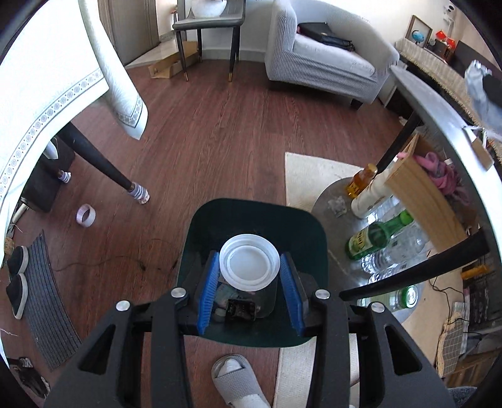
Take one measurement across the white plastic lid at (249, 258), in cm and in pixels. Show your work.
Actual size: about 3.9 cm
Edges: (249, 234), (249, 291)
Size in the image = 291 - 234 = 57 px
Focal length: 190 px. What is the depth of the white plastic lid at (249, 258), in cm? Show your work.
Distance from the camera = focal length * actual size / size in the image = 190 * 3.9 / 57 = 13.0 cm
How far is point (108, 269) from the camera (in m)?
0.484
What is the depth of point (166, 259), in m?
0.526
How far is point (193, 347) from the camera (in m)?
0.414
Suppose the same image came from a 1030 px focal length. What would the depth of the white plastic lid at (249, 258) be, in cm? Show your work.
Distance from the camera = focal length * actual size / size in the image = 1030 * 3.9 / 57 = 70.5 cm
